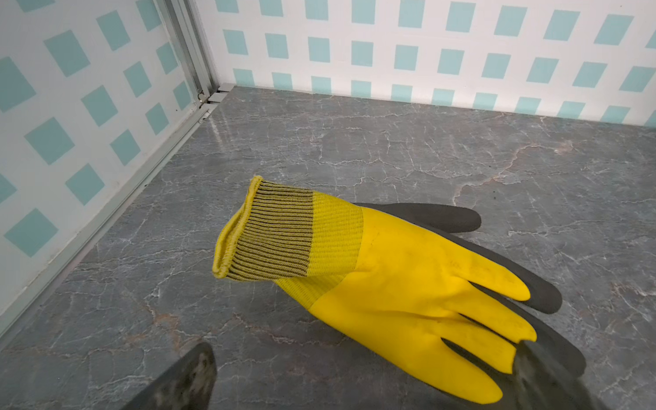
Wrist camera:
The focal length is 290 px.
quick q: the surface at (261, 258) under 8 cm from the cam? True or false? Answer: false
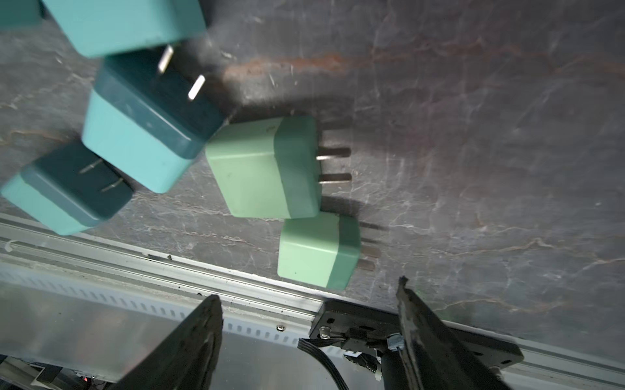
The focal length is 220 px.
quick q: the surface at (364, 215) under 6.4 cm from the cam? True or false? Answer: false
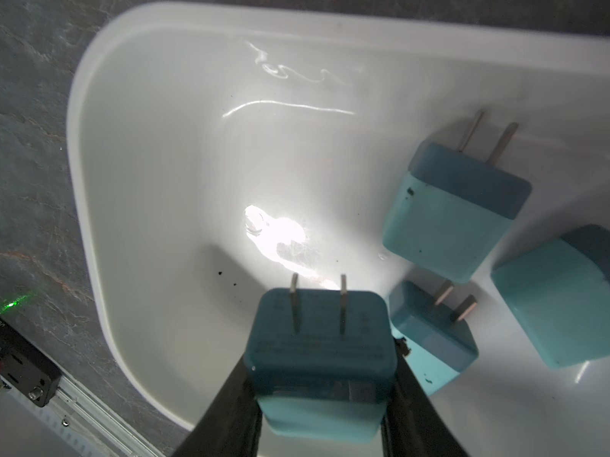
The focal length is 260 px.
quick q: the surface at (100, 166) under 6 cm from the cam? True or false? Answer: false
